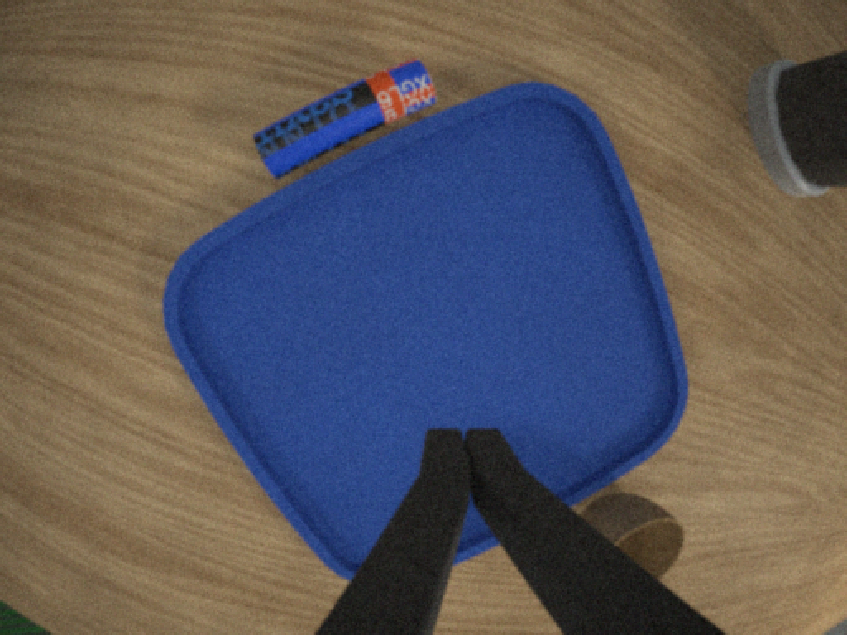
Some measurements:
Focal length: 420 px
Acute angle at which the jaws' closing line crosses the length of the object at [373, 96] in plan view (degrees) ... 28
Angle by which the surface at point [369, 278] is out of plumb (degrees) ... 90
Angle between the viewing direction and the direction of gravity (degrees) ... 12
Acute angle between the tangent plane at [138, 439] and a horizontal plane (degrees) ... 0
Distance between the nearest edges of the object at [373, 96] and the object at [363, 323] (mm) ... 4
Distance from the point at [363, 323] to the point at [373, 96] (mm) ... 90
